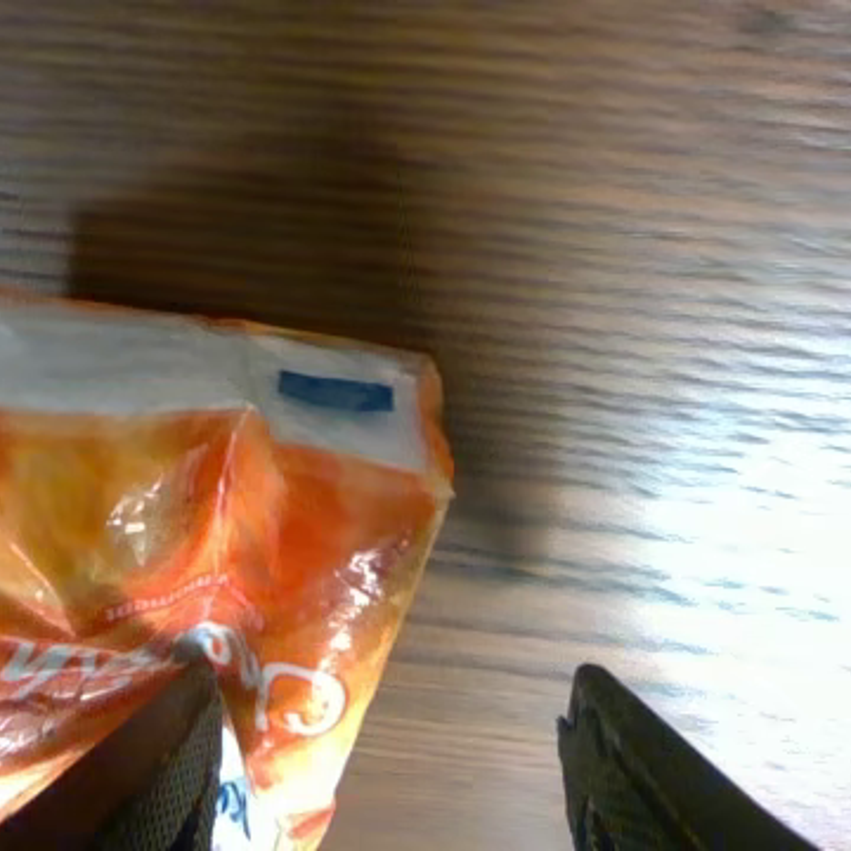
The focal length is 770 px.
How should I move — left/right, up/down — so the gripper aims at the snack bag located at (178, 471)? Reply in plain English.

Go 1.9cm to the left and 3.8cm up.

What's the depth of the snack bag located at (178, 471) in this frame? Reply in plain English.

Maybe 7.0cm.

